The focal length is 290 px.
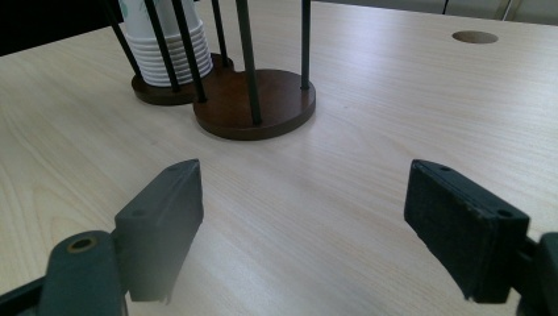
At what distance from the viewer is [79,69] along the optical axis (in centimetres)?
36.5

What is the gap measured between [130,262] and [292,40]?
0.373 m

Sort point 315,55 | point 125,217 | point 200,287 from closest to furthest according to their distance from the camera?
point 125,217
point 200,287
point 315,55

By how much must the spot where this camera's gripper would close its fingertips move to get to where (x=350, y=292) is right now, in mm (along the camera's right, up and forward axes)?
(23, -53, 13)

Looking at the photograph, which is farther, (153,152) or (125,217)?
(153,152)

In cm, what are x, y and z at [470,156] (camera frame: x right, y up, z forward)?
(12.6, 0.1, 18.7)

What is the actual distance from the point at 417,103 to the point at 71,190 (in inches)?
10.66

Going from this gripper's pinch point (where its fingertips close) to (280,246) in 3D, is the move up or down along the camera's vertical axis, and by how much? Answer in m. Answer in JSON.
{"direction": "down", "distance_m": 0.039}

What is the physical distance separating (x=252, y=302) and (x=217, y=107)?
0.524 ft

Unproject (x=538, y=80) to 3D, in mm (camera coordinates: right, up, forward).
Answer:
(235, 69, 257)

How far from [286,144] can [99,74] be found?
0.902 ft

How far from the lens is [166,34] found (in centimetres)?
24.7

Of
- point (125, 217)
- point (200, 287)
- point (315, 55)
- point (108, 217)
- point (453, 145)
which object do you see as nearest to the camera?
point (125, 217)

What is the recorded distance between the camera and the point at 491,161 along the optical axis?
0.182 meters

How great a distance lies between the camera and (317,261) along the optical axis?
0.138 metres

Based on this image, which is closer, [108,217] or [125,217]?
[125,217]

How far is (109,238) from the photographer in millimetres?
62

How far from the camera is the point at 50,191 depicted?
19.1cm

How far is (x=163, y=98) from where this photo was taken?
26.5 cm

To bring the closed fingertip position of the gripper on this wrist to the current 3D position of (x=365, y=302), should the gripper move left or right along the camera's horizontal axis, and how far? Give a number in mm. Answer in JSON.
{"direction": "right", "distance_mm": 28}

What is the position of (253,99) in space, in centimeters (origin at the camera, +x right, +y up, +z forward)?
(-1.8, 4.1, 20.0)

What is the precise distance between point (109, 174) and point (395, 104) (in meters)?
0.229

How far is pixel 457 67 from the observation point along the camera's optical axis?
288 mm

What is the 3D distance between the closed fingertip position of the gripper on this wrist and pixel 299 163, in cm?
8.2

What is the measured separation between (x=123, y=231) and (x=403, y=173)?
6.39 inches

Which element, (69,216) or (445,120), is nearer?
(69,216)

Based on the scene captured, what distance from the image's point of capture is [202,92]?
0.243 meters
